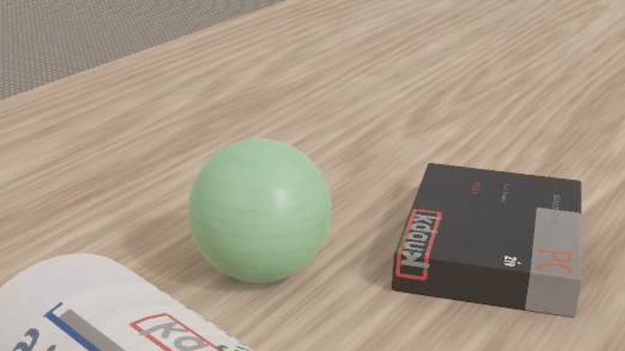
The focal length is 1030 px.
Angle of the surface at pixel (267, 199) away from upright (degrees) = 32
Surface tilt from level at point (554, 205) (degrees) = 0
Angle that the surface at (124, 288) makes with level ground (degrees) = 13
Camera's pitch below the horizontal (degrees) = 22
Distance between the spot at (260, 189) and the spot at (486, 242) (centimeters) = 7
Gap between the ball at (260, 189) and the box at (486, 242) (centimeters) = 2
